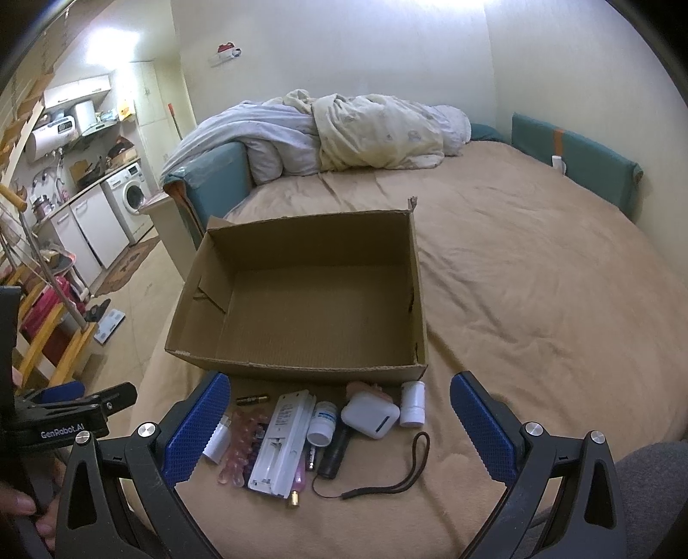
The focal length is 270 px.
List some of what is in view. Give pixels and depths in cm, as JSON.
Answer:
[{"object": "white earbud case", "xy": [370, 416], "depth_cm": 24.5}, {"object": "white flat remote-like case", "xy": [282, 439], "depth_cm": 23.4}, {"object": "pill bottle", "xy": [323, 424], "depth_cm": 24.4}, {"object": "white cylinder", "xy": [413, 404], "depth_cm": 25.3}, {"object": "battery", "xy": [252, 399], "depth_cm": 29.6}]

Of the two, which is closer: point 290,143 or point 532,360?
point 532,360

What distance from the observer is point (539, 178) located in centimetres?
74.8

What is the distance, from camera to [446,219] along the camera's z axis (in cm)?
56.7

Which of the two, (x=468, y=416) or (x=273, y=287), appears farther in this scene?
(x=273, y=287)

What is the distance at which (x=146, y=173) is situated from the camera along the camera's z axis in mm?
2245

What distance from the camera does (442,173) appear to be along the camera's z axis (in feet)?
2.792

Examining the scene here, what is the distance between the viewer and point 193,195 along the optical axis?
1.894ft

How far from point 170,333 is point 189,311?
44 millimetres

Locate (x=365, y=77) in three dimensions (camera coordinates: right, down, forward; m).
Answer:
(0.150, -1.420, 1.258)

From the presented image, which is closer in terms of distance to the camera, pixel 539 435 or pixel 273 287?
pixel 539 435

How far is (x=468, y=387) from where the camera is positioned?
88mm

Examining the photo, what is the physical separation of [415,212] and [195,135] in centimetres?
97.7

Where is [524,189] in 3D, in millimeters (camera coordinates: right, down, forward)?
(609, -363, 675)

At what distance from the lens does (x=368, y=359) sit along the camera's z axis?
1.046ft

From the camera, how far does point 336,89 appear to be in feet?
4.323

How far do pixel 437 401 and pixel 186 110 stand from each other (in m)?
3.790

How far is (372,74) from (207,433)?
1.905m
